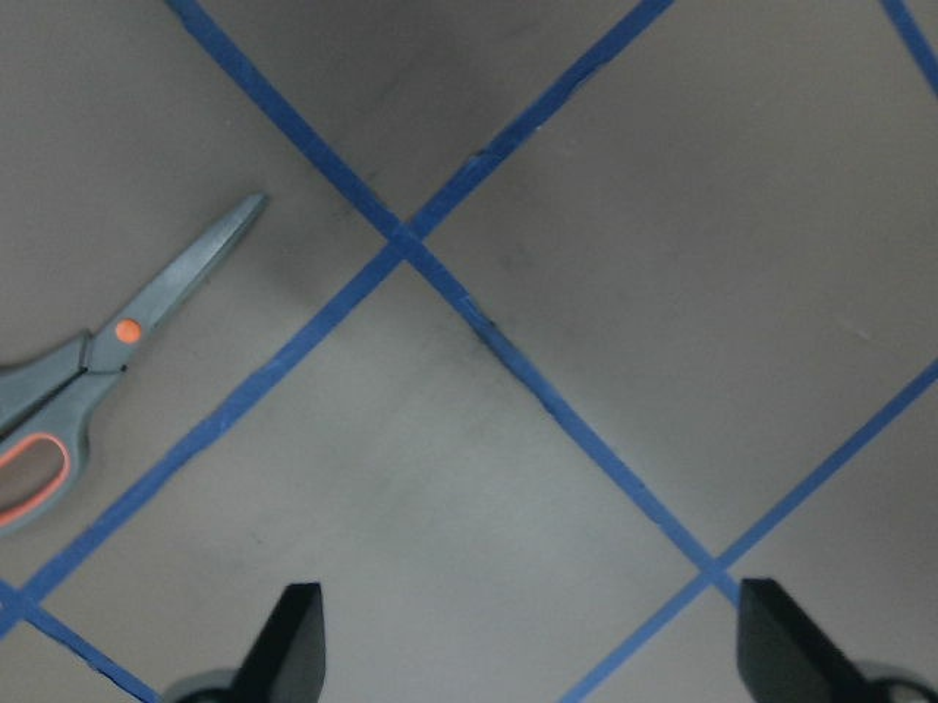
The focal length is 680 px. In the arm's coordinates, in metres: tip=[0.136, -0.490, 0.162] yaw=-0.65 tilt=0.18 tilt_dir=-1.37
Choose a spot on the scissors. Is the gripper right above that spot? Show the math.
Scissors: at (50, 396)
Going straight down, the gripper lands at: (450, 398)
Offset right in the image ≈ -0.171 m
Offset up in the image ≈ 0.012 m
Image right, in the arm's axes = (cos(yaw), sin(yaw)) = (cos(-0.65), sin(-0.65)) = (0.796, -0.605)
Image up, in the arm's axes = (-sin(yaw), cos(yaw)) = (0.605, 0.796)
Move = offset right * image right + offset up * image up = -0.171 * (0.796, -0.605) + 0.012 * (0.605, 0.796) = (-0.129, 0.113) m
New position = tip + move = (0.136, -0.490) + (-0.129, 0.113) = (0.007, -0.377) m
Length of the move = sqrt((-0.129)^2 + 0.113^2) = 0.171 m
Lined up (within 0.02 m)? 0.171 >= 0.02, so no
